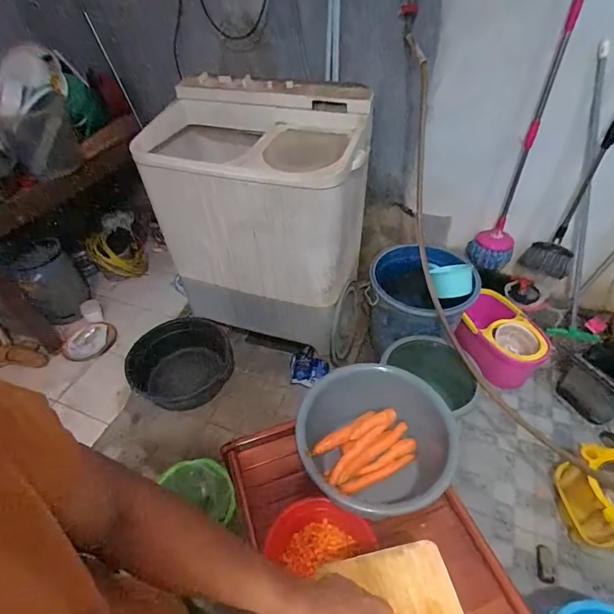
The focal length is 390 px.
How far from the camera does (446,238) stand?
194.9 cm

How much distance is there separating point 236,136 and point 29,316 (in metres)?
1.28

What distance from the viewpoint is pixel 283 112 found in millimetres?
1277

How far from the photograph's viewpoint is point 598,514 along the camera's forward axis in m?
1.14

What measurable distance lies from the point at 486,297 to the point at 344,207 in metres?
0.91

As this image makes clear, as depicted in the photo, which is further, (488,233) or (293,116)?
(488,233)

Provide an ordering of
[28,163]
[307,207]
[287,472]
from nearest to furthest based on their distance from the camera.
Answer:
[287,472] → [307,207] → [28,163]

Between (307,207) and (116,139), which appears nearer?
(307,207)

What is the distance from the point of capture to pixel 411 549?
56.4cm

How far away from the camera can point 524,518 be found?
1288mm

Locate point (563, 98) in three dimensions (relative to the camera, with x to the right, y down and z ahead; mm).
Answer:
(965, -787, 1476)

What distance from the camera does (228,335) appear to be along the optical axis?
69.38 inches

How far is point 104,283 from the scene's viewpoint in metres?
2.12

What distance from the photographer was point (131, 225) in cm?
202.6

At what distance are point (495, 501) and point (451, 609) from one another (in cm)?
98.4

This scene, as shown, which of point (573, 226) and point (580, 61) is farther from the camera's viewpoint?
point (573, 226)

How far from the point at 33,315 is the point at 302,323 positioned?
4.198 feet

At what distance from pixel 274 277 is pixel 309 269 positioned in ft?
0.46

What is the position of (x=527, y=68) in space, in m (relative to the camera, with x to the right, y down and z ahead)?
(0.830, -0.900, 1.476)

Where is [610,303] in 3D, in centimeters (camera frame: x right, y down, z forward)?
(140.5, -1.6, 181.5)

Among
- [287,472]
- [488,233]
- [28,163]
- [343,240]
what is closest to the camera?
[287,472]

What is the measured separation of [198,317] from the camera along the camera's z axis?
5.776ft

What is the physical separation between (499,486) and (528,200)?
1.16 metres
